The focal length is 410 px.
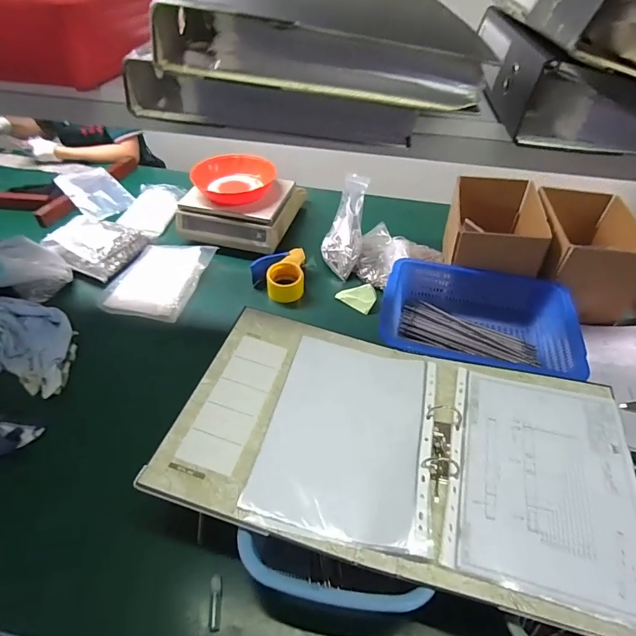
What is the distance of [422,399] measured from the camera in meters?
0.625

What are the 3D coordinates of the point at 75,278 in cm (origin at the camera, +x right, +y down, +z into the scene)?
(-55.3, -9.0, 94.1)

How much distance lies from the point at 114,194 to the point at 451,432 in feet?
3.631

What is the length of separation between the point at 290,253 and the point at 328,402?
17.60 inches

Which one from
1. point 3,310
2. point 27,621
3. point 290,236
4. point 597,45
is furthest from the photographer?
point 290,236

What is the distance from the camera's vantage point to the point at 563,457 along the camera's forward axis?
55.9 centimetres

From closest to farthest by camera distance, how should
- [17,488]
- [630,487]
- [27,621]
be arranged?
[630,487]
[27,621]
[17,488]

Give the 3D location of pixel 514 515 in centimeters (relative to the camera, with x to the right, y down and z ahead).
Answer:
(24.1, 24.2, 50.6)

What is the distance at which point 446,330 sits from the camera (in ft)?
2.794

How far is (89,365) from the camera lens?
2.633 ft

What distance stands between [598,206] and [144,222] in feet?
3.655

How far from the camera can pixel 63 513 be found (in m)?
0.673

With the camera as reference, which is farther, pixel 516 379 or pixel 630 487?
pixel 516 379

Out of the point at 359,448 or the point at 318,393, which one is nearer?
the point at 359,448

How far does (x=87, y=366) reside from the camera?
79.8cm

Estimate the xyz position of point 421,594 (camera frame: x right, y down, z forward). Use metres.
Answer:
(0.115, 0.308, 0.460)

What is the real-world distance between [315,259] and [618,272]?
0.643 metres

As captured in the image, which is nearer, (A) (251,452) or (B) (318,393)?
(A) (251,452)

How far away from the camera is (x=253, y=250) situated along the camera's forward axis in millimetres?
1026

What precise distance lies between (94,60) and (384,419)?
1.901 ft

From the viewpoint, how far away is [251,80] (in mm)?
362

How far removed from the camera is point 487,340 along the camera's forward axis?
831mm

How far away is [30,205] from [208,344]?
27.23 inches
